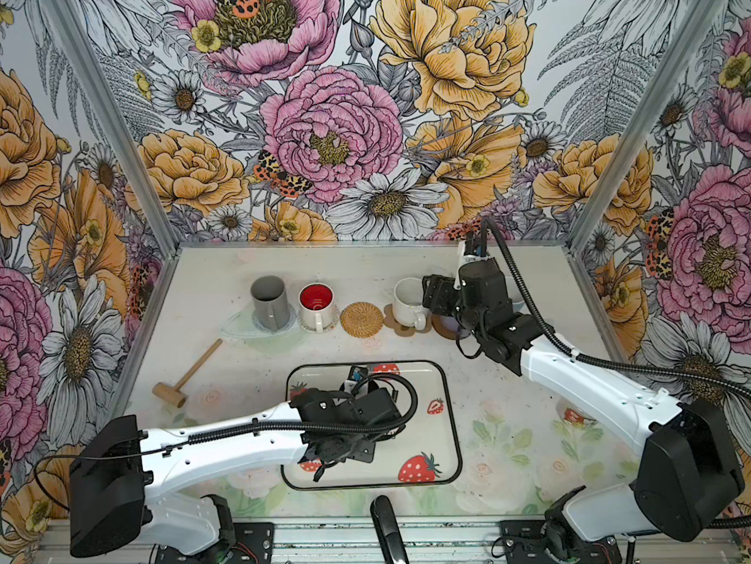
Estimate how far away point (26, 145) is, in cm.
73.6
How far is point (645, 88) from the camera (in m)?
0.944
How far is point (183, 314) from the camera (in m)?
1.088
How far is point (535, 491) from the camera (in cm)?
81.5
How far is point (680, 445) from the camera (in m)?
0.423
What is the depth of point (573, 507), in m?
0.634
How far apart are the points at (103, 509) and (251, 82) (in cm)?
84.1
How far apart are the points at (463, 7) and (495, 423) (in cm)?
84.1
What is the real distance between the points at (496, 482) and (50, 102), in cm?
111.4
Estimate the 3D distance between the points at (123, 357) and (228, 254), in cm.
38.5
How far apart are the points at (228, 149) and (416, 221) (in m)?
0.548
